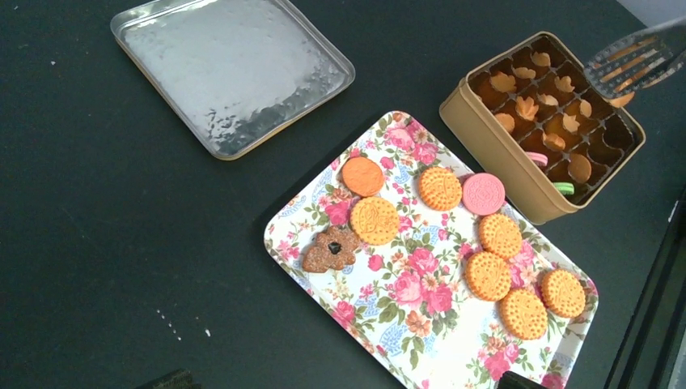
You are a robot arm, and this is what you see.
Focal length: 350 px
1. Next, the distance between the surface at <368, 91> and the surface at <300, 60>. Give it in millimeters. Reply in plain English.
Measured in 3D, the distance from the surface at <368, 91> to the surface at <300, 60> is 83 mm.
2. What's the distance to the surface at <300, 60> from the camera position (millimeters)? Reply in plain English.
From where the picture was taken, the surface at <300, 60> is about 387 mm away.
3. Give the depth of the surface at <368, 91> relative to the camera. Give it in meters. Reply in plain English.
Measured from the camera, the surface at <368, 91> is 0.401 m away.
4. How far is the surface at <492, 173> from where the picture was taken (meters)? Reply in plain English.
The surface at <492, 173> appears at a camera distance of 0.395 m.
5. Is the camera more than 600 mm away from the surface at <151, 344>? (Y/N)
N
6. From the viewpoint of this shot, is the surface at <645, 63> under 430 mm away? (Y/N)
Y
